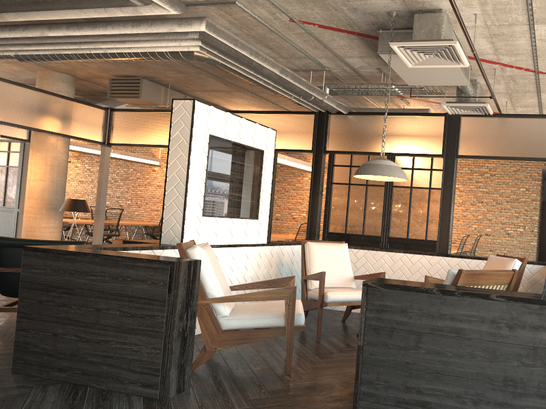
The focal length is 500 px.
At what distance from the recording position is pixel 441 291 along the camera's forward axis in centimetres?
243

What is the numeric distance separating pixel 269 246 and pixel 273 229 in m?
7.48

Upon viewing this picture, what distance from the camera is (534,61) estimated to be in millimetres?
5107

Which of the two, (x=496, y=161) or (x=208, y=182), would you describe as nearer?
(x=208, y=182)

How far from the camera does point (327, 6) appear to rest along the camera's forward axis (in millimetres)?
4718

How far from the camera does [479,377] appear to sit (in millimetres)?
2302

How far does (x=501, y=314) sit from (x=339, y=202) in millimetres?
6247

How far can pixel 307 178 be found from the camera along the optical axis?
512 inches

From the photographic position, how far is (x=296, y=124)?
778cm

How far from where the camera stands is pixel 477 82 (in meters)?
6.03

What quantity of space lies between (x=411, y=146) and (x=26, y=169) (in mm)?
6949

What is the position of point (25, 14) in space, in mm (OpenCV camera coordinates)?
(-2037, -1637, 5201)

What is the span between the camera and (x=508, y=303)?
225cm

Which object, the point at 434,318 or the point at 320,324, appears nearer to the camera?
the point at 434,318

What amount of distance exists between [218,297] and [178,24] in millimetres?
2468

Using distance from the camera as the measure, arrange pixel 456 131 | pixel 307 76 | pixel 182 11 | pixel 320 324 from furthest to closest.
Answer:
1. pixel 307 76
2. pixel 456 131
3. pixel 320 324
4. pixel 182 11

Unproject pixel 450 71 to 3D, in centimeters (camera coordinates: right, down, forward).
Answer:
(187, -146, 520)

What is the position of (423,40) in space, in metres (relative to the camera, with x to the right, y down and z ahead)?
(1.27, -1.44, 4.24)

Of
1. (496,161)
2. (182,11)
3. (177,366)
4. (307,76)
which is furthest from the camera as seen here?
(496,161)

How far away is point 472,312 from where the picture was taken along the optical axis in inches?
92.2

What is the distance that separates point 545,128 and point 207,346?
483cm

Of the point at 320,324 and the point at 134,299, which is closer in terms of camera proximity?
the point at 134,299

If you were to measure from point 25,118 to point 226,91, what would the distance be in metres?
2.73
